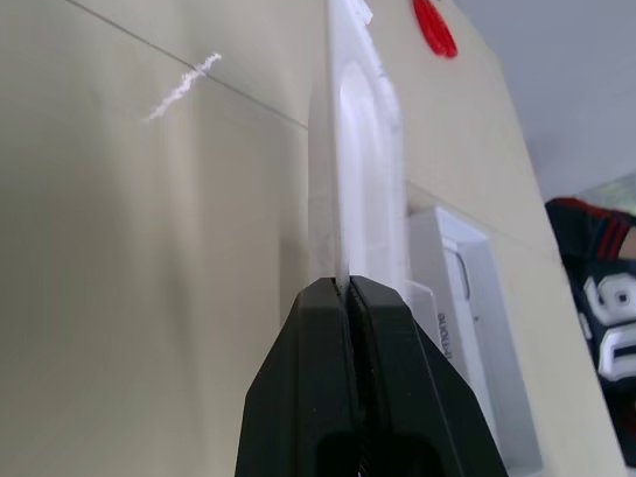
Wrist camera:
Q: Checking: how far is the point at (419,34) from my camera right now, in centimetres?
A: 51.4 cm.
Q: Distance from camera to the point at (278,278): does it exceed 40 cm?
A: No.
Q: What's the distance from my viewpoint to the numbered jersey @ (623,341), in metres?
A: 0.901 m.
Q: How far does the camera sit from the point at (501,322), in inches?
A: 13.9 in.
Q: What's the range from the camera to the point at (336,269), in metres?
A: 0.101 m.
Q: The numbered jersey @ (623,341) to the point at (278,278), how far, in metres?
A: 0.931 m.
